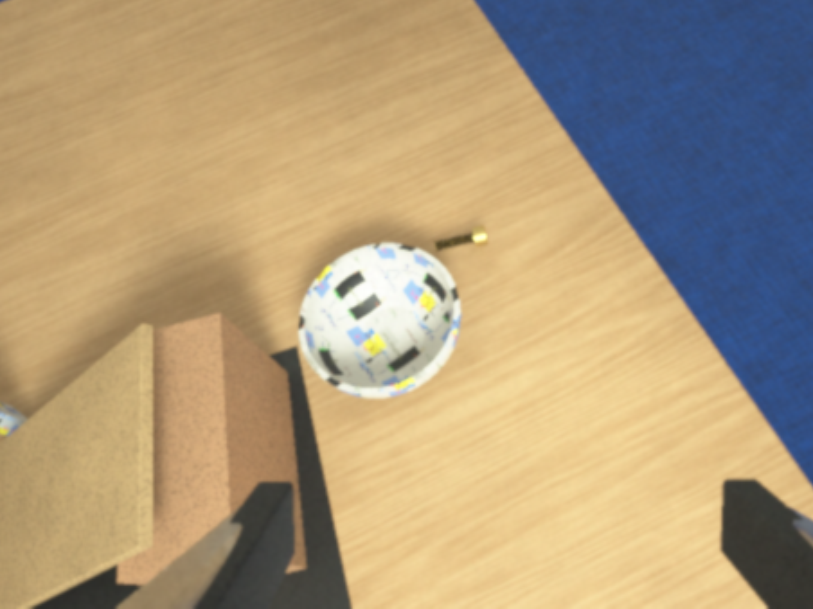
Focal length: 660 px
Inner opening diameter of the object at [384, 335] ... 4 inches
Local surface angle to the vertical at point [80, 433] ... 57 deg
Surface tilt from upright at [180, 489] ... 90 deg
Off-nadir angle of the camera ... 28 deg
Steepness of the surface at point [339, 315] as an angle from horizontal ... 43 deg
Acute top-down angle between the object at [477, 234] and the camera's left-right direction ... 8 deg
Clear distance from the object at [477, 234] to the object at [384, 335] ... 1 inch
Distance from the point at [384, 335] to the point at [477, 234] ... 4 inches
